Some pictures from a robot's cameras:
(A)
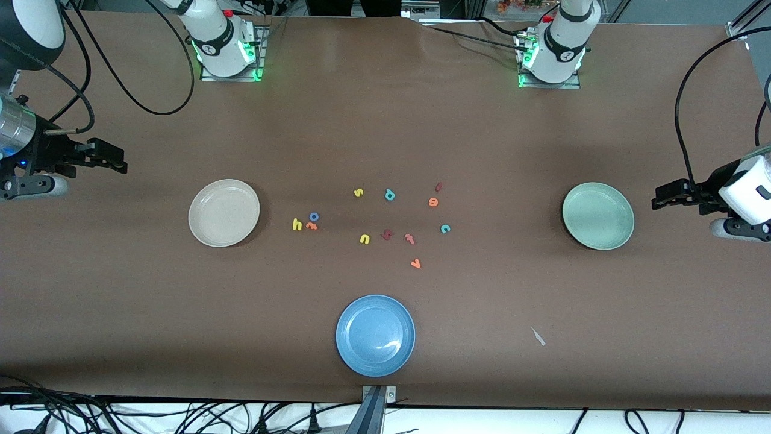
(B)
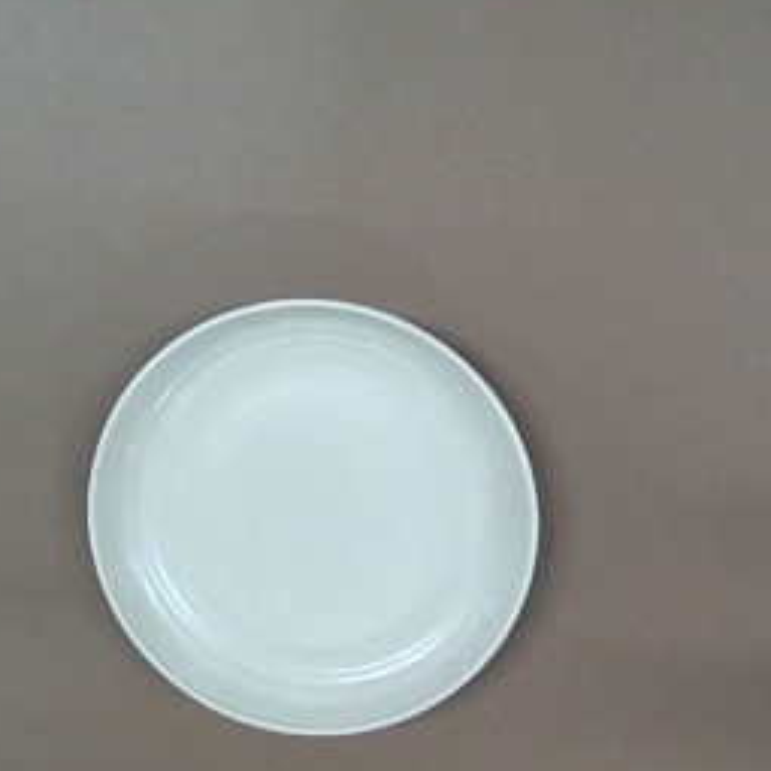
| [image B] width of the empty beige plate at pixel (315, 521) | 7.9 inches |
